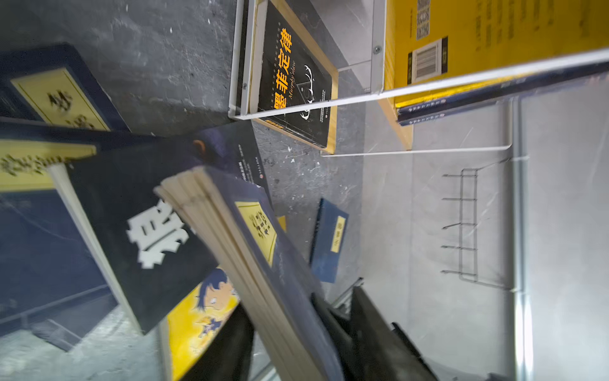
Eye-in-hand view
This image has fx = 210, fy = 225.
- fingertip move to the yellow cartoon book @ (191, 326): Left: 5.0 inches; down: 6.3 inches; forward: 3.4 inches
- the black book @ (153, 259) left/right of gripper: Left
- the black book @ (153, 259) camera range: 7.3 inches
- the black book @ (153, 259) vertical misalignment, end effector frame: Down: 2.1 inches
